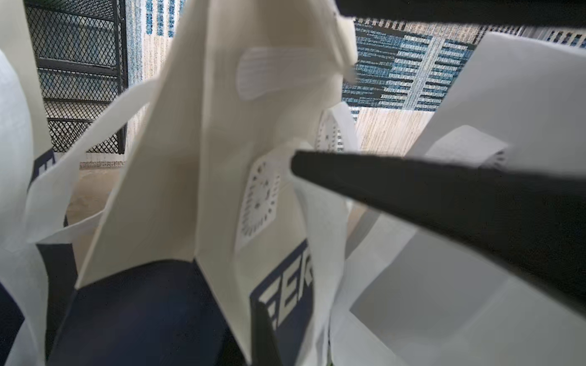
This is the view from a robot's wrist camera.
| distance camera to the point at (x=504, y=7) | 68 millimetres |
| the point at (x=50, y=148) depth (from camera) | 110 millimetres |
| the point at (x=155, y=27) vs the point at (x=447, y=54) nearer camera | the point at (x=155, y=27) |
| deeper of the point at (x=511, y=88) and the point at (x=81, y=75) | the point at (x=81, y=75) |
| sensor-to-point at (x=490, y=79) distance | 149 millimetres |
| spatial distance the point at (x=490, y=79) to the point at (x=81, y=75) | 436 millimetres |
